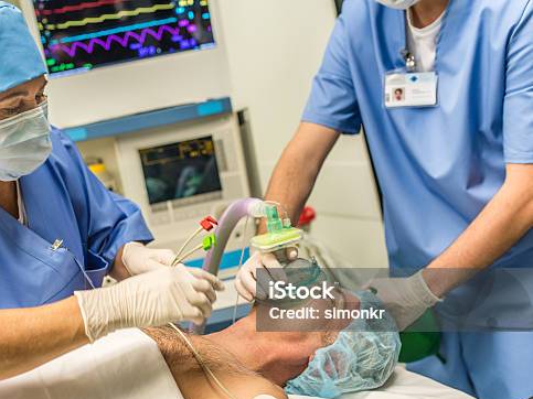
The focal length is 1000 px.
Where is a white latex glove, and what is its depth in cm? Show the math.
Pixel: (149, 300)
Opposite edges: (81, 313), (222, 286)
Apparent size = √((222 - 81)² + (313 - 286)²) = 144 px
Real size ≈ 21.2 cm
Distance = focal length × real size / apparent size = 1000 × 21.2 / 144 = 147.2 cm
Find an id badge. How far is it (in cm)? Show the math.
Pixel: (411, 89)
Opposite edges: (385, 92), (436, 87)
Apparent size = √((436 - 385)² + (92 - 87)²) = 51 px
Real size ≈ 9.5 cm
Distance = focal length × real size / apparent size = 1000 × 9.5 / 51 = 186.3 cm
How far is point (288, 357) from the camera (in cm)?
173.1
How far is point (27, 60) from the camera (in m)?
1.578
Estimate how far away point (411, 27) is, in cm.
187.6
